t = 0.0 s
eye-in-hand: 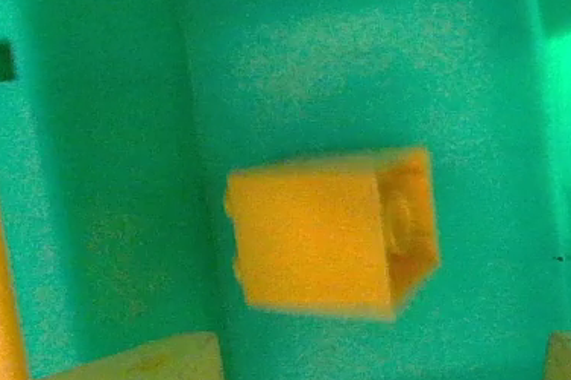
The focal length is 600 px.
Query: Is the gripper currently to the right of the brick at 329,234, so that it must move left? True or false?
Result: true
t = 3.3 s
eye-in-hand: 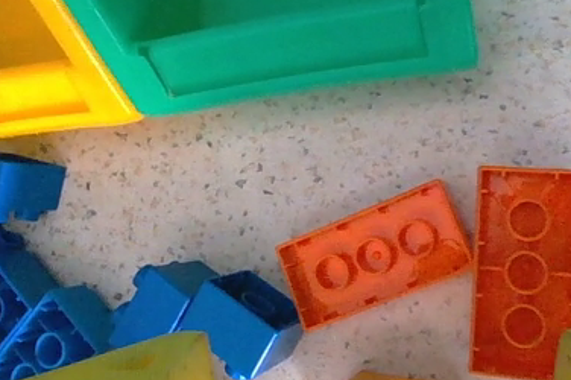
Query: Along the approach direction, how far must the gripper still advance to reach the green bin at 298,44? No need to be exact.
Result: 11 centimeters
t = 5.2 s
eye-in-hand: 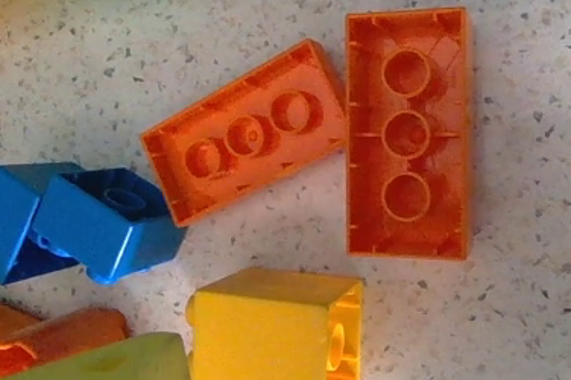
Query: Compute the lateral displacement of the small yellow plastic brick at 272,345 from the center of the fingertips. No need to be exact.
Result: 3 centimeters left
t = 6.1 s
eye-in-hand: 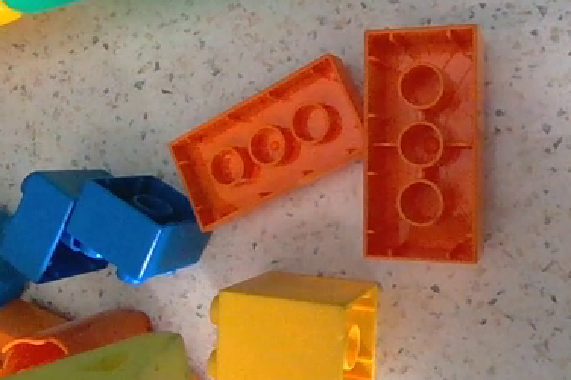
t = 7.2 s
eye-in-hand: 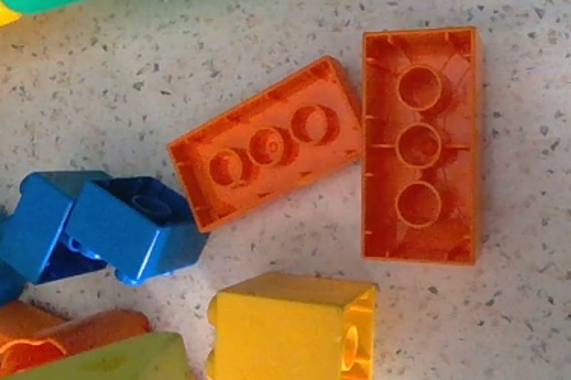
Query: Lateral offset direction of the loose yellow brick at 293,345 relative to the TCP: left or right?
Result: left
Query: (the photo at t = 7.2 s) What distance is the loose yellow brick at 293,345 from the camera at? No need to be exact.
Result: 16 centimeters
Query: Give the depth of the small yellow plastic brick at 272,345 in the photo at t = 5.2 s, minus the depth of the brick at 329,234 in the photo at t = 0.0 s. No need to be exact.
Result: 4 centimeters
